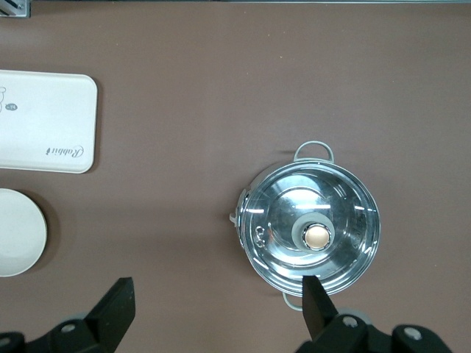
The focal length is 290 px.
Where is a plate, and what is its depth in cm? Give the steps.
Position in the image: (23, 228)
Endpoints: (23, 195), (23, 271)
Size in the image = 271 - 195 = 76 px
True size ~ 17.4 cm
Depth = focal length * true size / size in the image = 290 * 17.4 / 76 = 66.4 cm
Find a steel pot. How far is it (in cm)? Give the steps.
Position in the image: (305, 218)
Endpoints: (268, 168), (350, 285)
Size in the image = sqrt((350 - 268)**2 + (285 - 168)**2) = 143 px
True size ~ 24.8 cm
Depth = focal length * true size / size in the image = 290 * 24.8 / 143 = 50.3 cm
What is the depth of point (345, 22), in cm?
61.0
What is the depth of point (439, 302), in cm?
61.9
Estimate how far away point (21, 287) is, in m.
0.66
